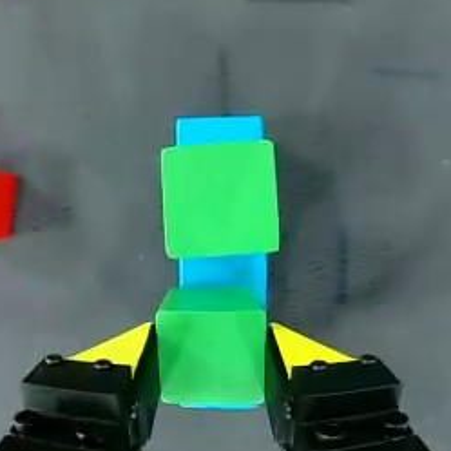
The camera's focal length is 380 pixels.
<question>I'm about to grab the green cube near (220, 189). How wide is it? Reply in plain English.</question>
<answer>The real width of the green cube near (220, 189) is roughly 2.9 centimetres.</answer>
<question>Estimate depth: the green cube near (220, 189). Reply in plain English.</question>
<answer>The camera is separated from the green cube near (220, 189) by 9.8 centimetres.</answer>
